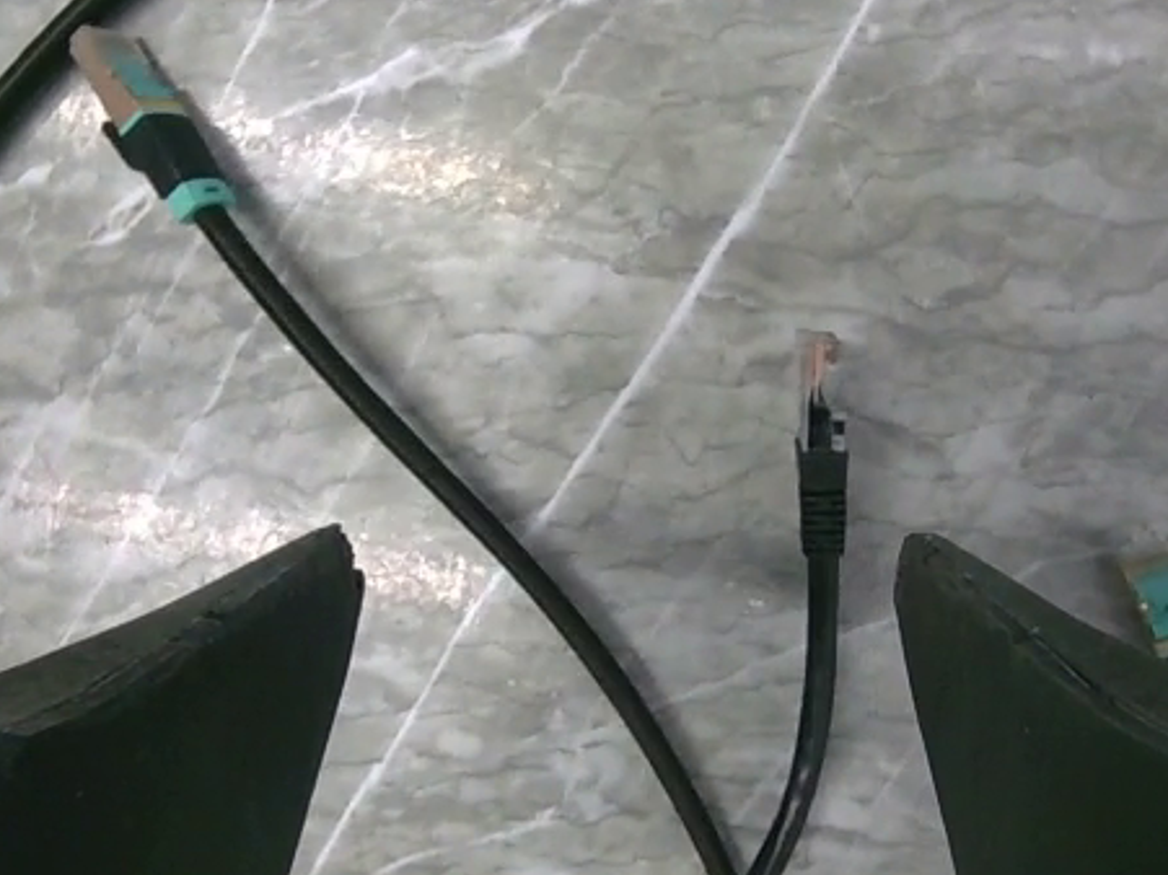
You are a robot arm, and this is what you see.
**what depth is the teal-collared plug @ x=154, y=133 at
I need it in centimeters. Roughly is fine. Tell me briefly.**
20 centimetres, roughly.

